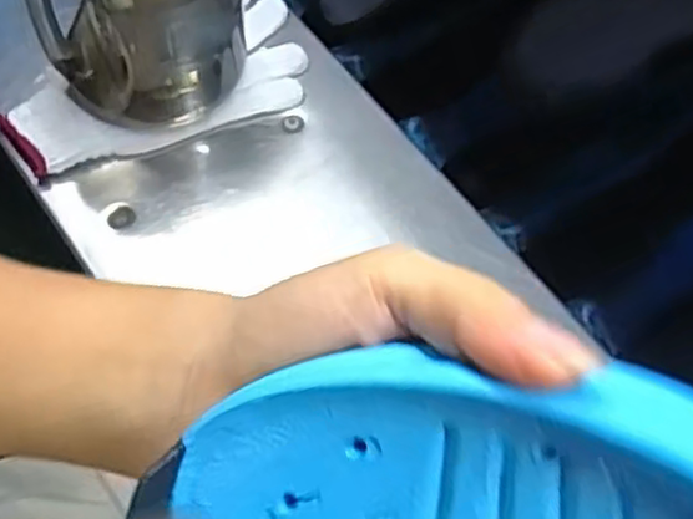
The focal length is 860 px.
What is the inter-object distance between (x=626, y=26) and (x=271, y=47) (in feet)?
0.859

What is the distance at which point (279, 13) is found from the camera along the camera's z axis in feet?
2.146

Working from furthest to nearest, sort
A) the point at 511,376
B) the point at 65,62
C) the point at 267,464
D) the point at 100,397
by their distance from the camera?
the point at 65,62, the point at 100,397, the point at 267,464, the point at 511,376

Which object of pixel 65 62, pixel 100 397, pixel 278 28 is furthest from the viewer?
pixel 278 28

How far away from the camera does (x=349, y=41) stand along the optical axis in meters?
0.713

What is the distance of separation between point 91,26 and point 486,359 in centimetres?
52.8

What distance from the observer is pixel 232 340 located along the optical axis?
22.0 centimetres

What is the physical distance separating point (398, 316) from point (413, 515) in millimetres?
45

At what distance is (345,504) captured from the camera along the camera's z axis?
0.202 metres

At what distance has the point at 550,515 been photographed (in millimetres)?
192

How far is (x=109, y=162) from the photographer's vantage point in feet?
1.946

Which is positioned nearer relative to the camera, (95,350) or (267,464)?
(267,464)

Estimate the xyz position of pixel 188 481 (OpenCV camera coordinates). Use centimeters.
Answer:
(-3.7, 5.1, 20.4)

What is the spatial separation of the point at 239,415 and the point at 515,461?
6.2 cm

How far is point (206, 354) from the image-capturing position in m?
0.222

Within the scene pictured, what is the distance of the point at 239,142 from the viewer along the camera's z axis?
2.023 ft

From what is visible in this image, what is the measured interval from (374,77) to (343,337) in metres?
0.533

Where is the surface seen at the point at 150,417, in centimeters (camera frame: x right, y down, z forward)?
(-5.0, 4.0, 22.3)

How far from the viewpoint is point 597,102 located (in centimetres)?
68.9

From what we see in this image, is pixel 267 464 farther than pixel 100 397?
No

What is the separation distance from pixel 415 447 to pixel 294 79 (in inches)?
18.59

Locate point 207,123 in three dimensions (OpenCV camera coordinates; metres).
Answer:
(-0.099, -0.097, 0.607)

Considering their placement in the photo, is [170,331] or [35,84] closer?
[170,331]
